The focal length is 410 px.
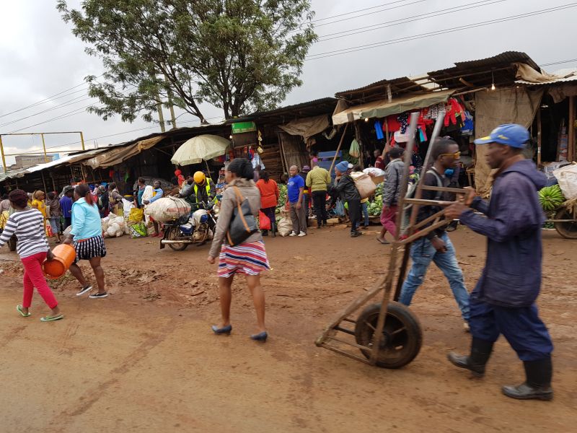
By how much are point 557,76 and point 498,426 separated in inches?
413

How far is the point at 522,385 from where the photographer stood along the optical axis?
9.12 ft

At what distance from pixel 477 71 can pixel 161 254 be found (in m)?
8.64

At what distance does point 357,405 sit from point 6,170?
2427 cm

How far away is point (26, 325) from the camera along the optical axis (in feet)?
16.9

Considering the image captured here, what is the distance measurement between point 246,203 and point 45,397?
7.70ft

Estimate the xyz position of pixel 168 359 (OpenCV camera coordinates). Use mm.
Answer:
(-1142, 1355, 3855)

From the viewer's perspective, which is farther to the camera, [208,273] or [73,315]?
[208,273]

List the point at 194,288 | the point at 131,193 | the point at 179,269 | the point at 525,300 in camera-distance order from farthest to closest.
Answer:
1. the point at 131,193
2. the point at 179,269
3. the point at 194,288
4. the point at 525,300

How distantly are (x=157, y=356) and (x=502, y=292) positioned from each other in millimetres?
3085

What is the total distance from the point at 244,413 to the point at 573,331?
3.14 m

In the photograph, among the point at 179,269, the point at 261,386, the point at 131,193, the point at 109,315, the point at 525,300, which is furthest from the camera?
the point at 131,193

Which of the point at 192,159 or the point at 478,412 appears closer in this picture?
the point at 478,412

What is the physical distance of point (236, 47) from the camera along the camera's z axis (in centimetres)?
1656

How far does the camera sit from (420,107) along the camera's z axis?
10219 millimetres

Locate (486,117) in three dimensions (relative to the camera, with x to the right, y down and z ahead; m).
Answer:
(4.85, -2.43, 9.93)

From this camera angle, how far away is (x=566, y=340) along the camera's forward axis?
143 inches

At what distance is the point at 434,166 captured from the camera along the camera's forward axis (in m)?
3.75

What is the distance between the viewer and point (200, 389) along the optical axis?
326cm

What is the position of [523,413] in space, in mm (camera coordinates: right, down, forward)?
(1530, 1282, 2635)

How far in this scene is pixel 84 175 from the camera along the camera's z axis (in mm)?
18594

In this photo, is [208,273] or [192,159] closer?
[208,273]

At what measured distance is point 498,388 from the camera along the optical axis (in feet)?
9.66
